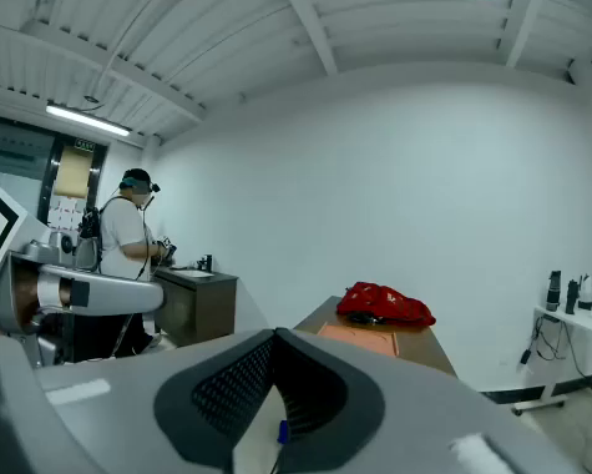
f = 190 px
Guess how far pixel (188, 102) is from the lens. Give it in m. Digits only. 1.88
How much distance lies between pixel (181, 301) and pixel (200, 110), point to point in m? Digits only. 2.37
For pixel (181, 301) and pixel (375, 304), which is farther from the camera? pixel (181, 301)
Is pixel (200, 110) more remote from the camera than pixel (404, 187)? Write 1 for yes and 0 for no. 1
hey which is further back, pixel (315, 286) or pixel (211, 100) pixel (211, 100)
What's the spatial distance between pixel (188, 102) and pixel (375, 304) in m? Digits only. 2.87
